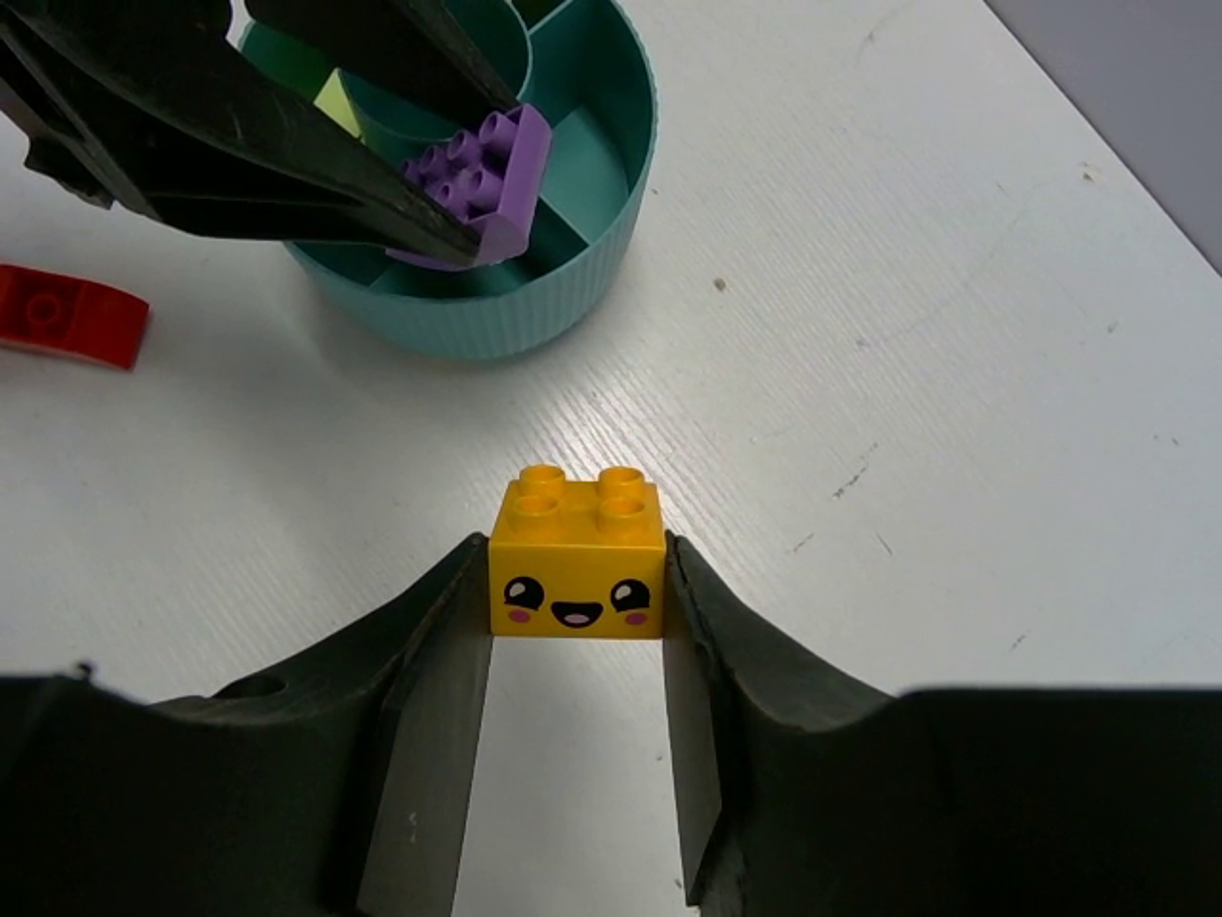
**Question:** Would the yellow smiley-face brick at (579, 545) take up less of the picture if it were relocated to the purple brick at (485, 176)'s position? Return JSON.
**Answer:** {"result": "yes"}

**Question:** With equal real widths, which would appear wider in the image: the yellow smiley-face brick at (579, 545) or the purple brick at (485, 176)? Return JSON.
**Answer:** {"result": "the yellow smiley-face brick"}

